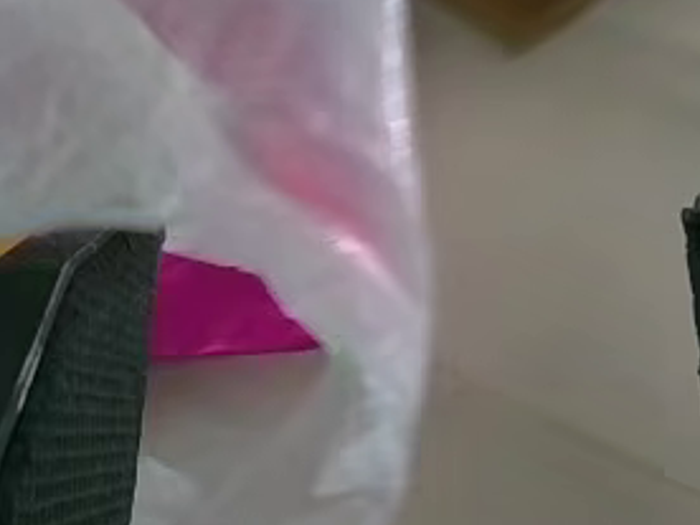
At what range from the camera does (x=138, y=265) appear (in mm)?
96

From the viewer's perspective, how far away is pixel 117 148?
10.0cm

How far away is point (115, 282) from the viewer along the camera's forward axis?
8.7 centimetres

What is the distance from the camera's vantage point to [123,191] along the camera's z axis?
9.9 centimetres

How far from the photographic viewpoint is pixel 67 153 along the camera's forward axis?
9.8cm

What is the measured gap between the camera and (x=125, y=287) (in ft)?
0.294

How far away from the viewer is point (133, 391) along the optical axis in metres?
0.092
